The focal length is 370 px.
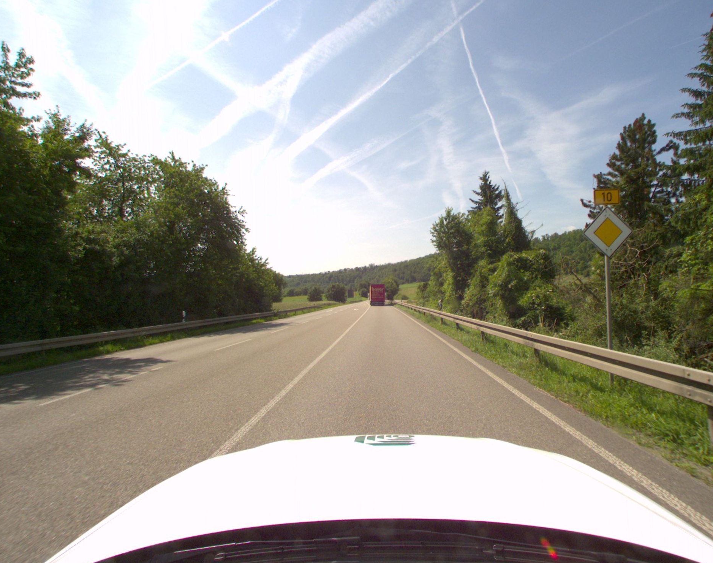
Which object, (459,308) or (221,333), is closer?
(221,333)

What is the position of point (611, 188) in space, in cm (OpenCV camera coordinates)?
(401, -143, 559)

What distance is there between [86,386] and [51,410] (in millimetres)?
1984

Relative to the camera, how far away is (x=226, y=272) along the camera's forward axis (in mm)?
33290

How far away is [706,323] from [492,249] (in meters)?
20.4

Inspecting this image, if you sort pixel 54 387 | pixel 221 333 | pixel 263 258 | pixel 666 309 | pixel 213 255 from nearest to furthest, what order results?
pixel 54 387 → pixel 666 309 → pixel 221 333 → pixel 213 255 → pixel 263 258

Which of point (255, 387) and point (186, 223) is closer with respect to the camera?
point (255, 387)

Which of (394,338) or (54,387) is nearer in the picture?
(54,387)

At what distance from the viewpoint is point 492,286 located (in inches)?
969

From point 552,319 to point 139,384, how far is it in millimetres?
20125

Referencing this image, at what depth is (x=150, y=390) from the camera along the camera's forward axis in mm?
6454

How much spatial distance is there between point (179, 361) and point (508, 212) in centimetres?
2583

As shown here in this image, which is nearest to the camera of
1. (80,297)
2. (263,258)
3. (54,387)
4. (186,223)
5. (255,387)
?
(255,387)

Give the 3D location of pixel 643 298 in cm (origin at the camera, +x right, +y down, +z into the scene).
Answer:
(873, 52, 1061)

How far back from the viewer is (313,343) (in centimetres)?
1289

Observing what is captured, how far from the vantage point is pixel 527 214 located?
1127 inches

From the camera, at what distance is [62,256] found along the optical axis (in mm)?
14473

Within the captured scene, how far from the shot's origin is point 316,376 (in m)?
7.15

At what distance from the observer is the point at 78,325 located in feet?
56.2

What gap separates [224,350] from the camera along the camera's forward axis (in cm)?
1182

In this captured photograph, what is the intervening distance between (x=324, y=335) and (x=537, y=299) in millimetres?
13075

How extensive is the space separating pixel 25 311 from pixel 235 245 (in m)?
16.6

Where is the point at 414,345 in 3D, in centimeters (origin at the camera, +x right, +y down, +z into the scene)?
(189, 202, 1153)
